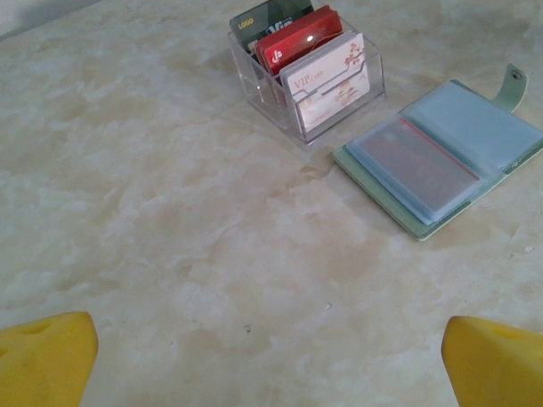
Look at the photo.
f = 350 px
closest between the reddish card @ (416, 167) and the spot at pixel (390, 52): reddish card @ (416, 167)
the spot at pixel (165, 307) to the spot at pixel (371, 399) depth separation (mm): 40
the spot at pixel (344, 51) depth (mm): 310
the spot at pixel (129, 160) → the reddish card @ (416, 167) length (mm): 257
the spot at pixel (271, 397) depth from viewpoint (mm): 216
depth of the spot at pixel (129, 160) (mm): 330
3D dist the spot at pixel (371, 399) to the spot at pixel (390, 52) (mm): 341
